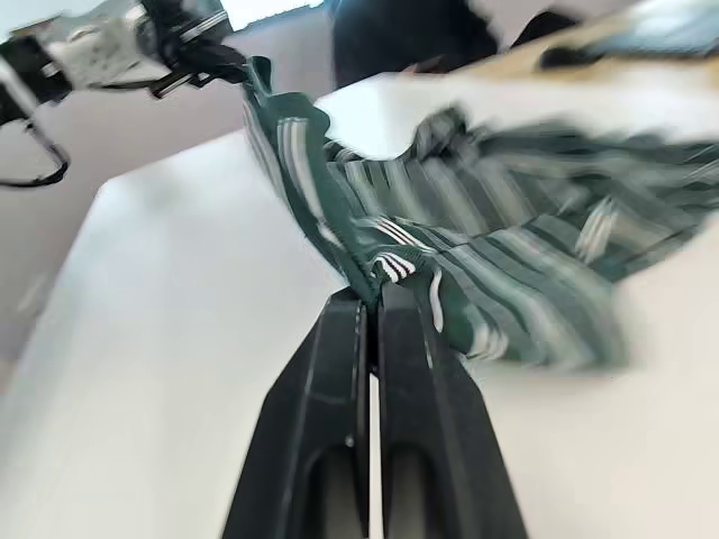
How far is the spot at pixel x=215, y=26 from where the picture was taken in centimetres?
approx. 34.9 cm
Can you tell how far the spot at pixel x=463, y=382 is from the camera in centimetres?
approx. 6.1 cm
Would the spot at pixel x=679, y=261 be farther from the viewpoint than the spot at pixel x=45, y=55? Answer yes or no.
no
Could you estimate how far the spot at pixel x=412, y=309 is from the camera in centimetres?
approx. 7.5 cm
Quick check: how far is the spot at pixel x=679, y=261 from the spot at pixel x=45, y=55 in centimetres?
approx. 56.1 cm
Ranking the spot at pixel x=415, y=367 and the spot at pixel x=557, y=246 by distance from the camera, which comes out farther?
the spot at pixel x=557, y=246
Any idea how far the spot at pixel x=415, y=367 is from the spot at pixel x=463, y=382 in centimetres?
approx. 0.9 cm
